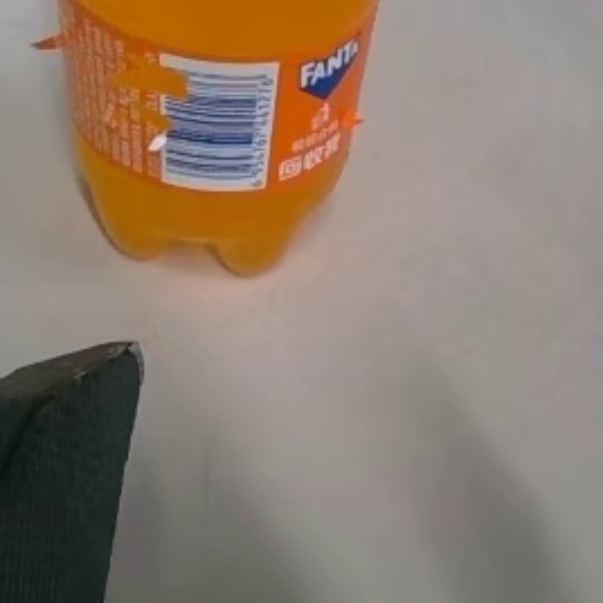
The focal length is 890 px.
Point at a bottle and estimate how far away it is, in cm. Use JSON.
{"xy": [219, 37], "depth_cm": 12.9}
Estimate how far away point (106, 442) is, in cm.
9.3
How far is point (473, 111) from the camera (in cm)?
23.2
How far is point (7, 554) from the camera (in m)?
0.07
